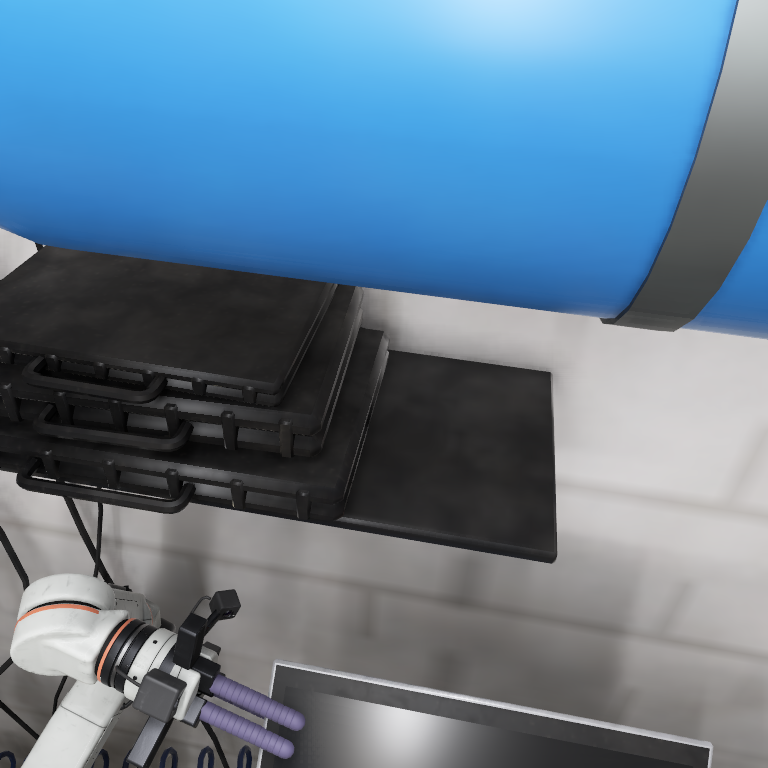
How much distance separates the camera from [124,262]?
0.723m

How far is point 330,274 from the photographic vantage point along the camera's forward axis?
359 mm

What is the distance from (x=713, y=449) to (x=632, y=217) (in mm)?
647

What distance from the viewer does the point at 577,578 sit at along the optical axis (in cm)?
101.9

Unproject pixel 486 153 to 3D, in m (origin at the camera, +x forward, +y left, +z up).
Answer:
(0.269, -0.040, 0.090)

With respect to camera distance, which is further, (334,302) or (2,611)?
(2,611)

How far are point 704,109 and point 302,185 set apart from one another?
157mm

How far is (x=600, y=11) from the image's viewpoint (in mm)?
240

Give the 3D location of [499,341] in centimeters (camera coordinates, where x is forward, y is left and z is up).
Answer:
(79.3, -13.3, 4.9)

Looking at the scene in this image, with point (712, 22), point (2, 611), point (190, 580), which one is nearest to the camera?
point (712, 22)

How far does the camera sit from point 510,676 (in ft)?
3.961

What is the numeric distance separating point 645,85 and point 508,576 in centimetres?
89.6

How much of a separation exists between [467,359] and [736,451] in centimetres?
34.2

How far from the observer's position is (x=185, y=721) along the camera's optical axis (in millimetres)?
638

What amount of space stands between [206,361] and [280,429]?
8.7 centimetres

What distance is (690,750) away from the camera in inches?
23.85

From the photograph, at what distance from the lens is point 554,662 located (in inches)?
45.62

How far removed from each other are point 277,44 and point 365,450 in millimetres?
469

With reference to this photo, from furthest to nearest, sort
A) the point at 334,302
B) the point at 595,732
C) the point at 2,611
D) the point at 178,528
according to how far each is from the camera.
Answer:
1. the point at 2,611
2. the point at 178,528
3. the point at 334,302
4. the point at 595,732

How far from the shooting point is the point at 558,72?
24.9 cm

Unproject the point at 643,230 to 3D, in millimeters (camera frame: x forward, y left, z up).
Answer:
(281, -105, 62)

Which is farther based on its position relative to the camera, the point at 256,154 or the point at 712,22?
the point at 256,154

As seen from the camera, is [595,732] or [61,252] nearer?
[595,732]
